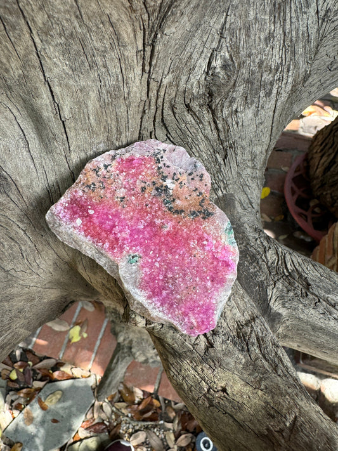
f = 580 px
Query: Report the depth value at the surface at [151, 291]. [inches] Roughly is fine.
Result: roughly 36 in
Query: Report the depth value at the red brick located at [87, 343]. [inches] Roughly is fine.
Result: roughly 57 in
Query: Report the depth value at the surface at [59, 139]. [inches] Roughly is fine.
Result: roughly 37 in
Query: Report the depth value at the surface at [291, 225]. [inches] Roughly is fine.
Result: roughly 65 in
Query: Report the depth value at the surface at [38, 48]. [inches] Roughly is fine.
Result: roughly 34 in
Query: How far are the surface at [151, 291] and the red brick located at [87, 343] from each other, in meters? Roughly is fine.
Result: roughly 0.60 m
